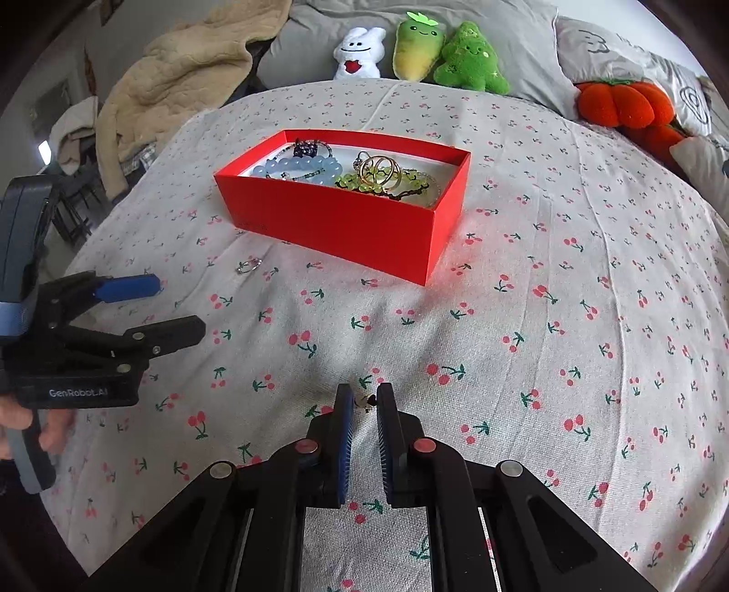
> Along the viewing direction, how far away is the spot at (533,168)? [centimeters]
23.7 centimetres
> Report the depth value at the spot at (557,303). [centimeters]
14.4 centimetres
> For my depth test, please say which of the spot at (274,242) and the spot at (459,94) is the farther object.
the spot at (459,94)
